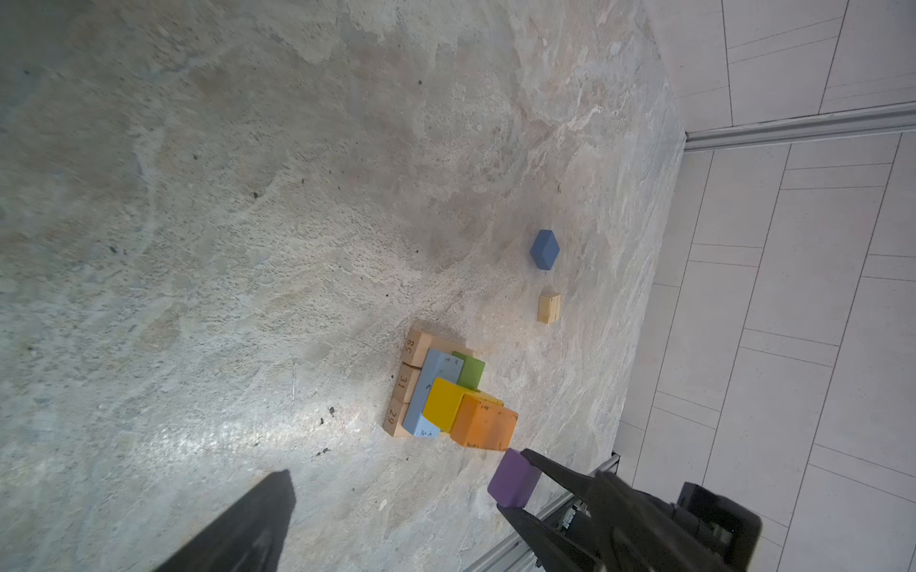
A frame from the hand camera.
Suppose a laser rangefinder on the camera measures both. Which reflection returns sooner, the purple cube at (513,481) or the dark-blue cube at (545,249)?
the purple cube
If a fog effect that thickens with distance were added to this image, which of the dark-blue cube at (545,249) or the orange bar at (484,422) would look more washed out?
the dark-blue cube
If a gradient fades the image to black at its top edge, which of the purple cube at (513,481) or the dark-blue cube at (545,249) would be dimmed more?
the dark-blue cube
